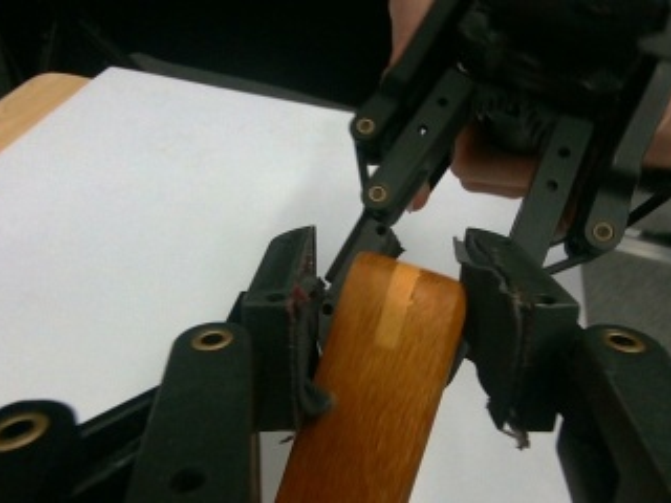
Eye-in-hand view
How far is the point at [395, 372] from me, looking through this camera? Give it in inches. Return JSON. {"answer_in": 3.6}
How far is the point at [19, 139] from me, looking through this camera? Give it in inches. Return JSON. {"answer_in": 16.7}
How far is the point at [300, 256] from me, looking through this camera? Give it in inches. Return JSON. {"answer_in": 3.6}
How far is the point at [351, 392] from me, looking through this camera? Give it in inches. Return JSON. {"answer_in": 3.4}
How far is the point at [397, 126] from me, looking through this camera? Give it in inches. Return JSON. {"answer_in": 5.6}
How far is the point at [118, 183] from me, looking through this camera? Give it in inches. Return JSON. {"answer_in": 15.4}
